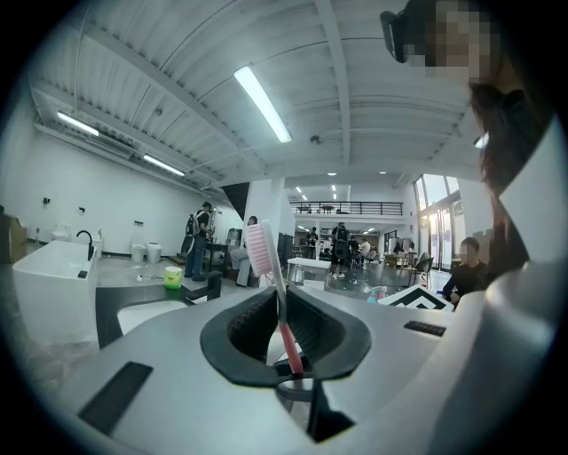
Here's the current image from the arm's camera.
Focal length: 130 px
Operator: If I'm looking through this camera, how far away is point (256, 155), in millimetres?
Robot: About 2756 millimetres from the camera.
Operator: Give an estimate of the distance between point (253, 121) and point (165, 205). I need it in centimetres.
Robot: Roughly 383.3 centimetres in a straight line.
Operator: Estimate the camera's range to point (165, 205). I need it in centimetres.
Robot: 346.6 centimetres or so.
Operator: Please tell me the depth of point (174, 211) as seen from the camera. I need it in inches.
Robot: Its depth is about 147.9 inches.
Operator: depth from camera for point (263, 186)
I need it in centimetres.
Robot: That's 352.5 centimetres.
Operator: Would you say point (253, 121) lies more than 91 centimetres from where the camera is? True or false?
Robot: true
